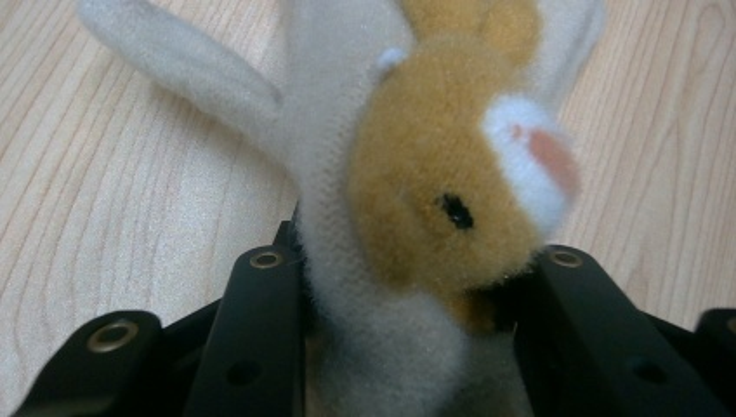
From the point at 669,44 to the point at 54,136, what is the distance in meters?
0.204

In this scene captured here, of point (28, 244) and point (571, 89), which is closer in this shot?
point (28, 244)

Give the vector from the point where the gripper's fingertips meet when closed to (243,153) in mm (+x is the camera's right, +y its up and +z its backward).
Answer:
(-42, 12, -6)

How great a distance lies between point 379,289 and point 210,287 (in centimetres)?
5.8

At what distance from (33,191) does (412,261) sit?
0.363 feet

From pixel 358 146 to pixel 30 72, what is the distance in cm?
11.2

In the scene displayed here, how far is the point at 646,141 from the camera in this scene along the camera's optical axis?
12.5 cm

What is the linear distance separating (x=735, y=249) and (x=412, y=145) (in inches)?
4.86

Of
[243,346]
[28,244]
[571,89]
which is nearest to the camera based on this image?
[243,346]

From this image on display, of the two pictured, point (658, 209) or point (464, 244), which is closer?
point (464, 244)

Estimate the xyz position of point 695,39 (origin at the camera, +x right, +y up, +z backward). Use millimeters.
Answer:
(117, 61, -134)

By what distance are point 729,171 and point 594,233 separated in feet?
0.179

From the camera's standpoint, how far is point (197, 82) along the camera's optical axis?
88mm

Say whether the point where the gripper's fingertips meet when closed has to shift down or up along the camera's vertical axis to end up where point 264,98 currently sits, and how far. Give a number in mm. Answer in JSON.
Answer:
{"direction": "up", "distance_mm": 23}

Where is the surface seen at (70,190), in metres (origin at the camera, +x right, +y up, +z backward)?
(-0.086, 0.005, -0.107)

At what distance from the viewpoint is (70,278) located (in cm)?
10.3

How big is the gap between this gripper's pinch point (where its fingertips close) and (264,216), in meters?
0.036

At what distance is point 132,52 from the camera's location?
0.280 feet

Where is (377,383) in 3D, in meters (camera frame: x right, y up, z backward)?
(0.002, -0.034, -0.073)

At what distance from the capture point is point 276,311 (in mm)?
62

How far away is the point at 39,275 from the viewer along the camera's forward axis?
0.335 ft

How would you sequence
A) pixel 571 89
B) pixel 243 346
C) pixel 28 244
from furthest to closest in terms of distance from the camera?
1. pixel 571 89
2. pixel 28 244
3. pixel 243 346

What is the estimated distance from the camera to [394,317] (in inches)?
2.80

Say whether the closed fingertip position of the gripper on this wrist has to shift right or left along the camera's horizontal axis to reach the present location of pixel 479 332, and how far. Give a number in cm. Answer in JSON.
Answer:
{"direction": "right", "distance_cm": 1.7}

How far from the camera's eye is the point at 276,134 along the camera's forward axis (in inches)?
3.61

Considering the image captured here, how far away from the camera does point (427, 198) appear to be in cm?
6.6
